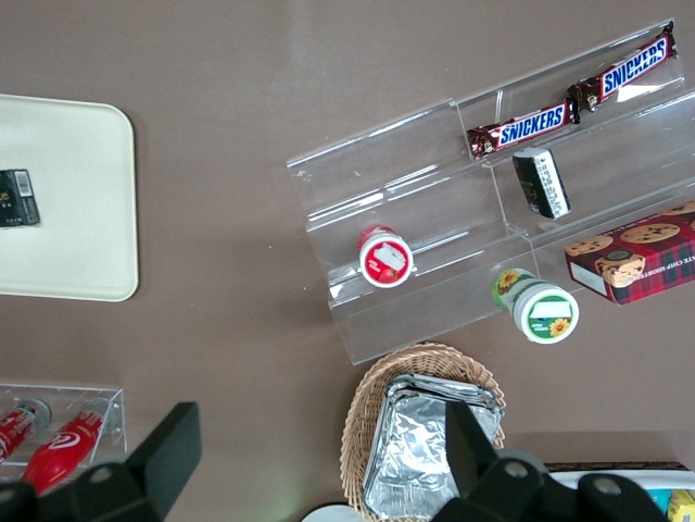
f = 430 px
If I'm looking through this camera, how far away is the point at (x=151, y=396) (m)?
0.646 m

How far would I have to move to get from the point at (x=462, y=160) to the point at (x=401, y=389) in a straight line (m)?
0.311 m

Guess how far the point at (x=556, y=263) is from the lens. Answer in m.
0.474 m

